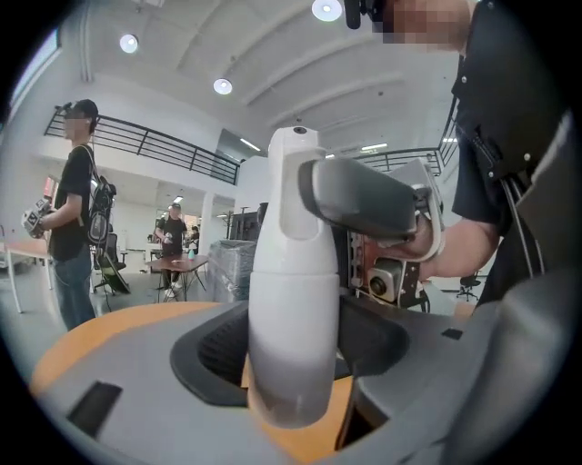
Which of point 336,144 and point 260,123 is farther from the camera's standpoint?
point 336,144

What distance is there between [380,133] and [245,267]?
9333 millimetres

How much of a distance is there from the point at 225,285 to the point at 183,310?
0.847 m

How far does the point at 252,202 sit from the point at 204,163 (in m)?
2.685

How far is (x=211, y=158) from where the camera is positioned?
4876mm

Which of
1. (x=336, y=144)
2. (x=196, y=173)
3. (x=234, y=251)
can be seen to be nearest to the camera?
(x=234, y=251)

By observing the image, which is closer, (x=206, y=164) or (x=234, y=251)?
(x=234, y=251)

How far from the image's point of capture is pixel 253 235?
3780 millimetres

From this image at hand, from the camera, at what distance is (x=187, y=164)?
410.3 centimetres

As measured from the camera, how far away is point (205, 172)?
189.02 inches

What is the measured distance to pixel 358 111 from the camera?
197.51 inches

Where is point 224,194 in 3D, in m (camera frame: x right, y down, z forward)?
(-2.763, -1.433, 5.221)

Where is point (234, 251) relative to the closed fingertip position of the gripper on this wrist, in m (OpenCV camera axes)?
(-0.697, 0.209, 1.459)

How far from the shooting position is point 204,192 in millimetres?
4685

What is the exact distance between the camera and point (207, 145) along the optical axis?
4.653m

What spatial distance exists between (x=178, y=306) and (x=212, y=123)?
6.886m

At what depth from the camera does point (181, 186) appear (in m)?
4.027

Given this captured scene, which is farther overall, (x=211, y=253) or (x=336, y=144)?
(x=336, y=144)

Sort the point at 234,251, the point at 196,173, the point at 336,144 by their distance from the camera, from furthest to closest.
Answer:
the point at 336,144
the point at 196,173
the point at 234,251

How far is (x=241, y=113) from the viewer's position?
532.1 cm

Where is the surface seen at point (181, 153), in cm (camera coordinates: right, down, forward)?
(-396.6, -273.9, 378.2)

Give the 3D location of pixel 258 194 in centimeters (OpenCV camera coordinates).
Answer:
(-113.8, -121.7, 463.4)

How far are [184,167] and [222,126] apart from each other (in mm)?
2710

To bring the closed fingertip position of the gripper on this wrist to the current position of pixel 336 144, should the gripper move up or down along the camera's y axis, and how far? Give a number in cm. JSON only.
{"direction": "up", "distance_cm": 552.3}

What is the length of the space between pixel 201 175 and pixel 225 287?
15.412ft

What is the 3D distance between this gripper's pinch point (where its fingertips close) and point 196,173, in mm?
5789
